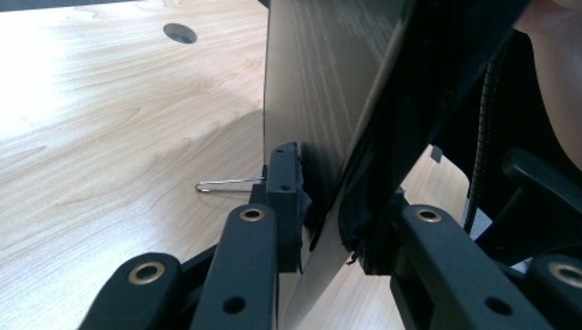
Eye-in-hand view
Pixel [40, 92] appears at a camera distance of 30 centimetres.
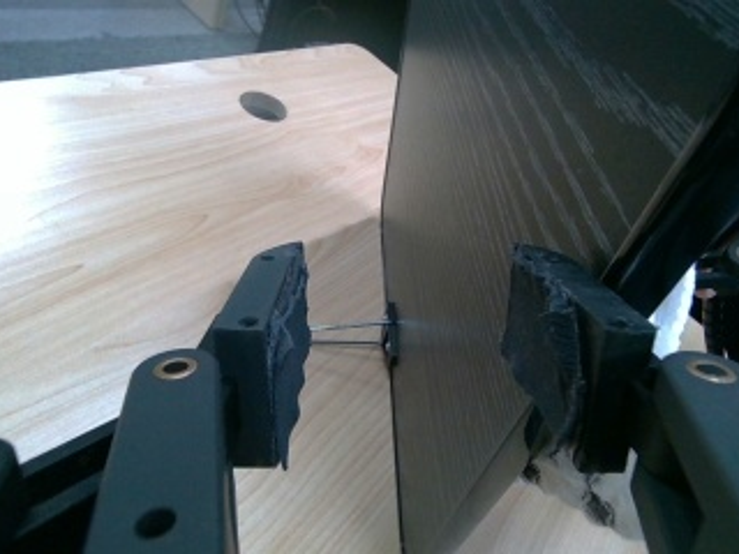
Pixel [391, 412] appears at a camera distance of 33 centimetres.
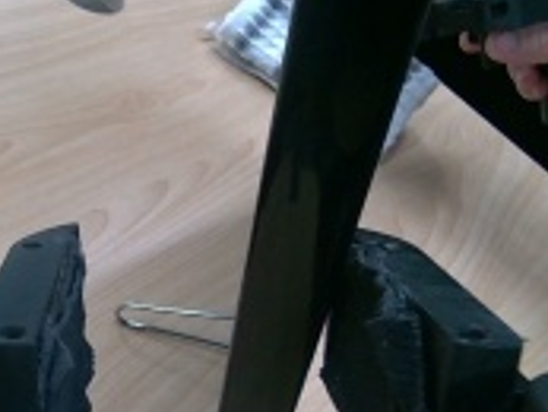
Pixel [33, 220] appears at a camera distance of 33 centimetres.
